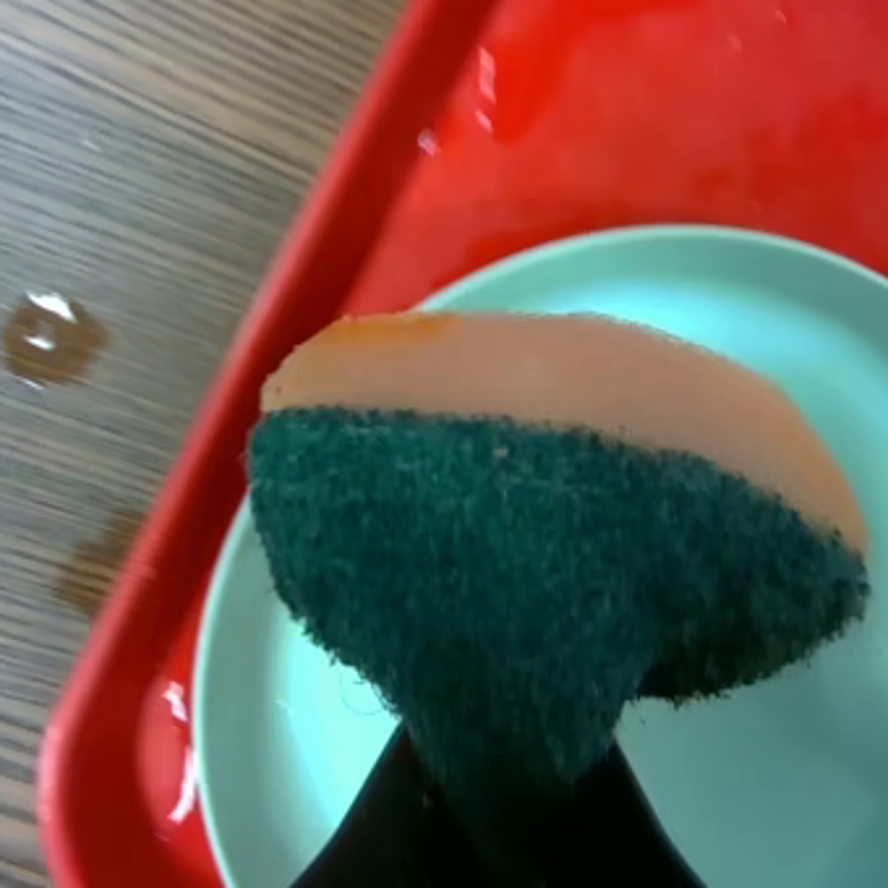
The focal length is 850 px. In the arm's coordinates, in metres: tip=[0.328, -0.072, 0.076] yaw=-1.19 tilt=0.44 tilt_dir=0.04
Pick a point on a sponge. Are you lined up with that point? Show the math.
Sponge: pixel (544, 565)
Going straight down, the gripper lands at: (500, 720)
Offset right in the picture ≈ -0.001 m
Offset up in the picture ≈ 0.023 m
Picture right, in the arm's axes = (cos(yaw), sin(yaw)) = (cos(-1.19), sin(-1.19)) = (0.372, -0.928)
Picture up, in the arm's axes = (-sin(yaw), cos(yaw)) = (0.928, 0.372)
Move = offset right × picture right + offset up × picture up = -0.001 × (0.372, -0.928) + 0.023 × (0.928, 0.372) = (0.021, 0.009) m
New position = tip + move = (0.328, -0.072) + (0.021, 0.009) = (0.349, -0.063) m
Distance to move = √(0.021² + 0.009²) = 0.023 m
Lined up (within 0.02 m)? 0.023 ≥ 0.02, so no
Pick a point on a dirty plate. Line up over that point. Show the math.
Dirty plate: pixel (795, 771)
Going straight down, the gripper lands at: (500, 720)
Offset right in the picture ≈ 0.083 m
Offset up in the picture ≈ -0.051 m
Picture right, in the arm's axes = (cos(yaw), sin(yaw)) = (cos(-1.19), sin(-1.19)) = (0.372, -0.928)
Picture up, in the arm's axes = (-sin(yaw), cos(yaw)) = (0.928, 0.372)
Move = offset right × picture right + offset up × picture up = 0.083 × (0.372, -0.928) + (-0.051) × (0.928, 0.372) = (-0.016, -0.096) m
New position = tip + move = (0.328, -0.072) + (-0.016, -0.096) = (0.312, -0.168) m
Distance to move = √((-0.016)² + (-0.096)²) = 0.097 m
Lined up to begin with (within 0.02 m)? 0.097 ≥ 0.02, so no
